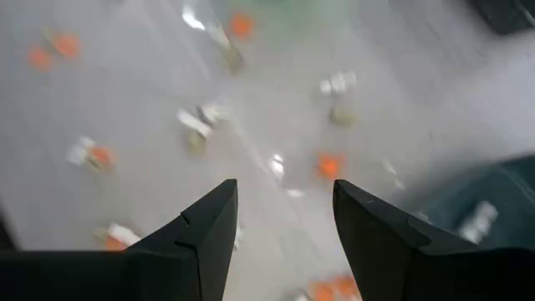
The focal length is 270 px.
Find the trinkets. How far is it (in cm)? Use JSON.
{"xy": [329, 165], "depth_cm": 26.2}
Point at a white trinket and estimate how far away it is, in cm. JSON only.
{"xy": [478, 219], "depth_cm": 22.4}
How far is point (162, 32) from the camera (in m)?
0.30
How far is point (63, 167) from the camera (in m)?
0.34
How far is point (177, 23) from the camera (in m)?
0.30
